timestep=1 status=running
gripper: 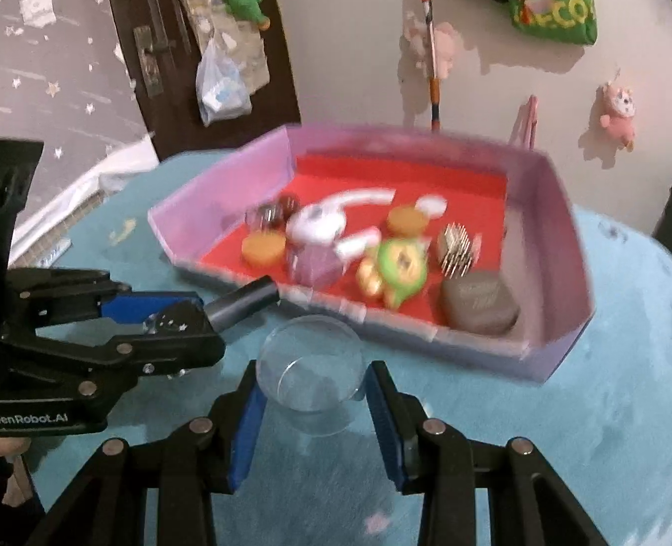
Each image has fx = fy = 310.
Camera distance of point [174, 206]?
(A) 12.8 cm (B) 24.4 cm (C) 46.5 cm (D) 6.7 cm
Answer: B
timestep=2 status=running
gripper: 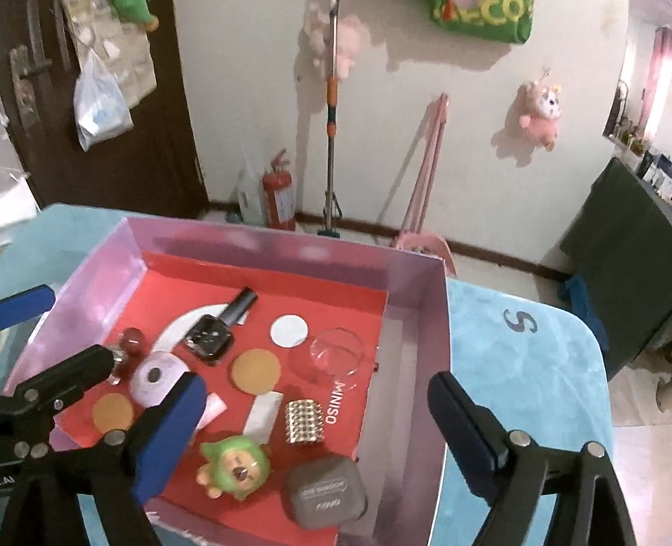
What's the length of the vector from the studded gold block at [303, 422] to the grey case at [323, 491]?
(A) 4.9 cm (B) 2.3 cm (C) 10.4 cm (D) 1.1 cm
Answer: A
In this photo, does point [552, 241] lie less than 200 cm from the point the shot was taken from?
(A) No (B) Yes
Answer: B
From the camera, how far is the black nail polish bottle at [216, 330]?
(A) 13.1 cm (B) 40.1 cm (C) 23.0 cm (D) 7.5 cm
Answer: C
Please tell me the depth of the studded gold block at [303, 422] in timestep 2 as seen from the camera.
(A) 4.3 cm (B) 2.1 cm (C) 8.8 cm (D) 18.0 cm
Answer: D
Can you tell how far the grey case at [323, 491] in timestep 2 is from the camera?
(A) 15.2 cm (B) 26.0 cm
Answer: A
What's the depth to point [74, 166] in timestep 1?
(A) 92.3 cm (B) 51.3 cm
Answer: B
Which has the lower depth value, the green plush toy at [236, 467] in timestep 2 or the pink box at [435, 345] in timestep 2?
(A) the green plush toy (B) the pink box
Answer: A
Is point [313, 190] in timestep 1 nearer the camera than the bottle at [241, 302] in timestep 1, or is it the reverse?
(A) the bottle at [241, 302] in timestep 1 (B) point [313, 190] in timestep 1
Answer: A
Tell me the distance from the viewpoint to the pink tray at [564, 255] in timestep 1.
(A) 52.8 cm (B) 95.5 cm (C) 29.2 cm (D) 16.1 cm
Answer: D
